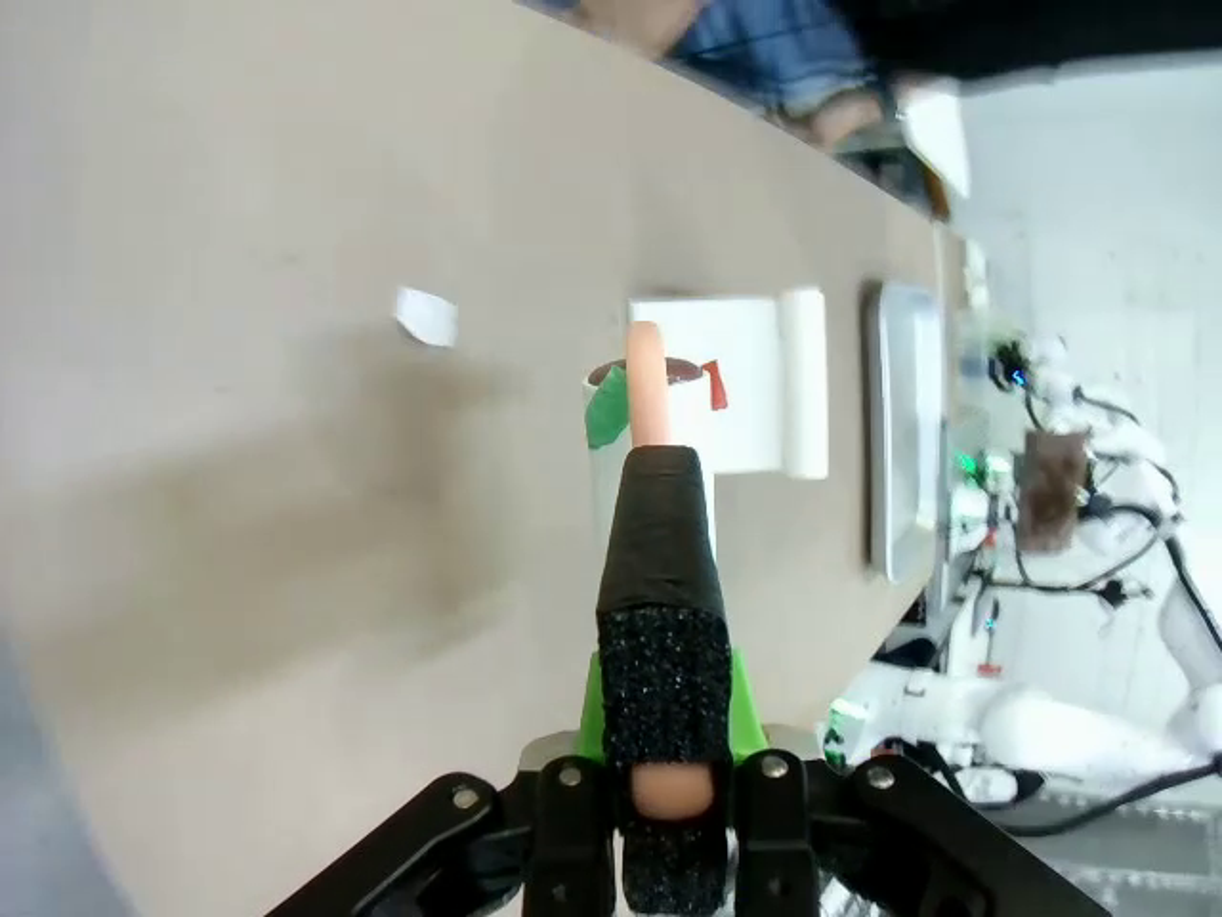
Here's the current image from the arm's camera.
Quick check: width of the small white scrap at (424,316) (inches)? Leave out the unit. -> 0.8
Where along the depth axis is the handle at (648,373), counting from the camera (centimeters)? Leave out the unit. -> 19.1
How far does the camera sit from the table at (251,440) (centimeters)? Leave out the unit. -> 22.7
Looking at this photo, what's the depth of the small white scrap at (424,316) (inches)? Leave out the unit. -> 11.2
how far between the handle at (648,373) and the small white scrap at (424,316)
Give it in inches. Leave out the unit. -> 5.3
